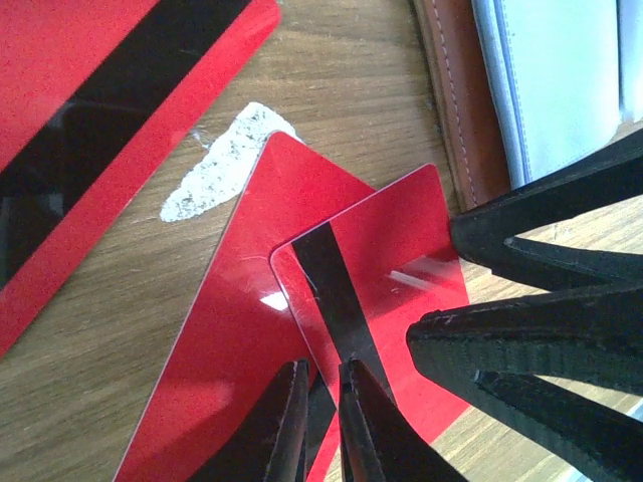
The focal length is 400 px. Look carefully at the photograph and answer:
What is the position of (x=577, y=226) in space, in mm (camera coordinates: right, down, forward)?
(100, -7, 152)

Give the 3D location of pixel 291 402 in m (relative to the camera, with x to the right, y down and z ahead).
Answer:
(-0.006, 0.031, 0.077)

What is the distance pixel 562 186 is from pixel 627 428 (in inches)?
2.02

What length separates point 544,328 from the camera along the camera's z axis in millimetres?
62

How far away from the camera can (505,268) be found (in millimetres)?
113

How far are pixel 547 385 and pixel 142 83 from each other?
0.319ft

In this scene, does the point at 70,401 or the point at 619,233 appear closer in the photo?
the point at 70,401

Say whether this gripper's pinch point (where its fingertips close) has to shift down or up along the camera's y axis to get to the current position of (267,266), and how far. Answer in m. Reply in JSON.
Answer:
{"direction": "up", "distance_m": 0.029}

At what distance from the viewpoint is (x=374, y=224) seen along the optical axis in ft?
0.335

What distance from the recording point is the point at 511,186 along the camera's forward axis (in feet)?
0.387

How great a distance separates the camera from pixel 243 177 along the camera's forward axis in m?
0.083

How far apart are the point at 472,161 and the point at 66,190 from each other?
0.099m

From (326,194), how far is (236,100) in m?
0.029

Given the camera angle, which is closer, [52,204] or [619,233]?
[52,204]

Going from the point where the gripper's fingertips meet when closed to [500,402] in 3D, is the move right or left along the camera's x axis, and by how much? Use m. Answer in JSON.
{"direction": "right", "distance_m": 0.035}

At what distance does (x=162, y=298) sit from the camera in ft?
0.260

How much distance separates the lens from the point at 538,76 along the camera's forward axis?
0.110 m

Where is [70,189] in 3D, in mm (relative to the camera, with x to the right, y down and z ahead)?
(-43, -10, 68)

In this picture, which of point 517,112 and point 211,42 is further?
point 517,112

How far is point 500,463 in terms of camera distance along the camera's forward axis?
6.01 inches

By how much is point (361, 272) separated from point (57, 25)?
0.079m

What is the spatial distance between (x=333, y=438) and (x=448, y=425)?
47 mm

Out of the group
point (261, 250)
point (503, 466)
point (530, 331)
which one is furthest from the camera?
point (503, 466)

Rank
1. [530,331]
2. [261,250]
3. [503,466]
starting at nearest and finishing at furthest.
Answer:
[530,331] → [261,250] → [503,466]

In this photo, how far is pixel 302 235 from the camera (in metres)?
0.092

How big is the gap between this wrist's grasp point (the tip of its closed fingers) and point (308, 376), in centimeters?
0.5

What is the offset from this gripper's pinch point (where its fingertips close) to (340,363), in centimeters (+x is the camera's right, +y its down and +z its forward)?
(0.5, -0.3, 0.8)
